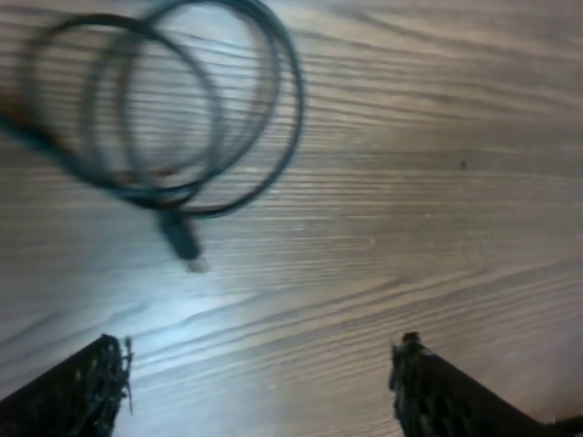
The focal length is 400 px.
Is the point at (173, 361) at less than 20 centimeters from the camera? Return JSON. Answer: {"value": false}
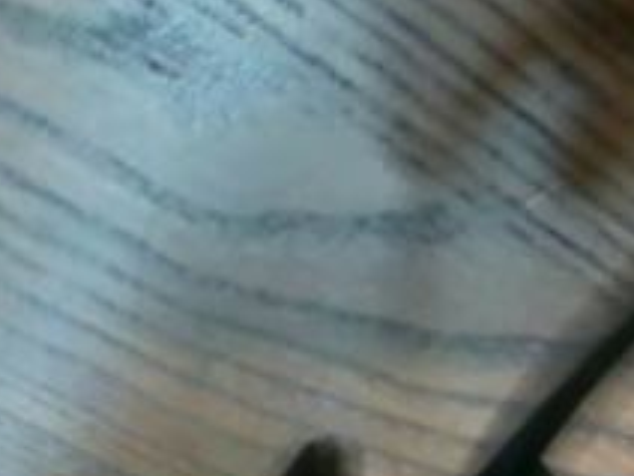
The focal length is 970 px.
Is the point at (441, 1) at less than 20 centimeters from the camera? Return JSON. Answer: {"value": true}
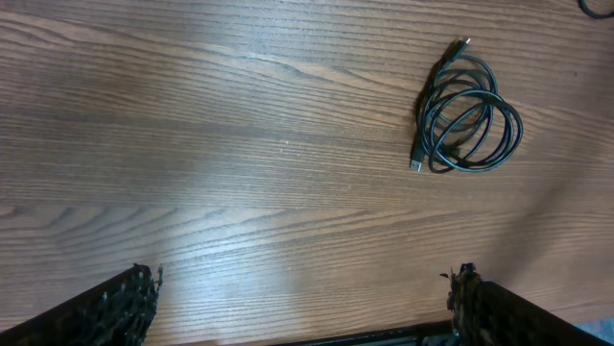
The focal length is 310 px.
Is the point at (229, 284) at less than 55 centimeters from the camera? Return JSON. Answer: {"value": true}
